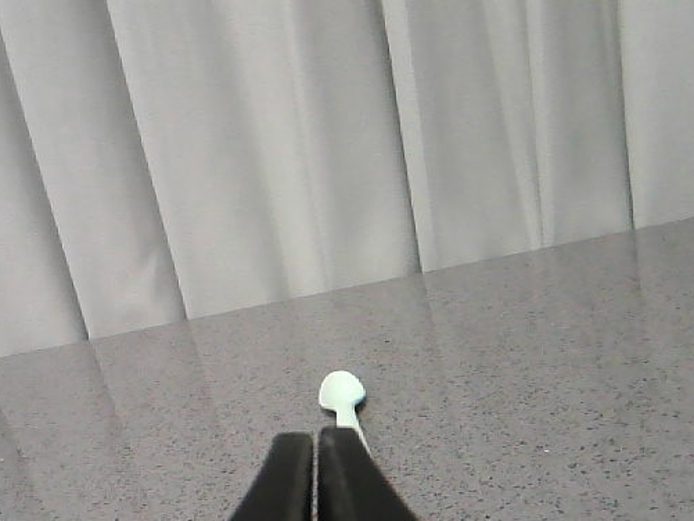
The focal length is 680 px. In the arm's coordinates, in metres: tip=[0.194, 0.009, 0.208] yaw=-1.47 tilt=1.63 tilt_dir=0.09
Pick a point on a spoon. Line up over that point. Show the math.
Spoon: at (340, 395)
Going straight down, the gripper lands: below the picture
Gap right in the picture ≈ 0.001 m
Gap up in the picture ≈ 0.327 m
Picture right, in the arm's axes = (cos(yaw), sin(yaw)) = (cos(-1.47), sin(-1.47)) = (0.101, -0.995)
Picture up, in the arm's axes = (-sin(yaw), cos(yaw)) = (0.995, 0.101)
Move = gap right × picture right + gap up × picture up = 0.001 × (0.101, -0.995) + 0.327 × (0.995, 0.101) = (0.325, 0.032) m
New position = tip + move = (0.194, 0.009) + (0.325, 0.032) = (0.519, 0.041) m
Distance to move = √(0.325² + 0.032²) = 0.327 m
Lined up already (within 0.02 m)? 0.327 ≥ 0.02, so no
